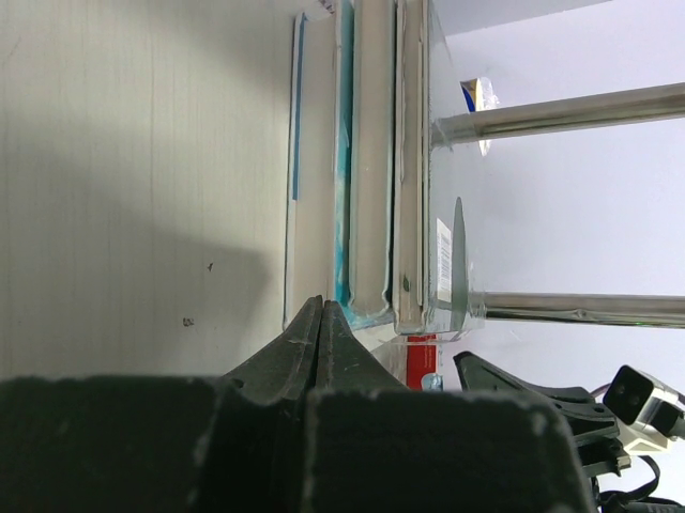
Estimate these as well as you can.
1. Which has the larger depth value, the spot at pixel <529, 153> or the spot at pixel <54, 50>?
The spot at pixel <529, 153>.
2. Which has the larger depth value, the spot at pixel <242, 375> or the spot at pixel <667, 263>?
The spot at pixel <667, 263>.
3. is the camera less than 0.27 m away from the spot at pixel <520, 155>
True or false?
False.
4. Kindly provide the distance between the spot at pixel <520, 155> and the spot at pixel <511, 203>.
0.073 m.
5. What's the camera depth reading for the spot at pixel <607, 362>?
0.603 m.
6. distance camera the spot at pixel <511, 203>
0.636 m.
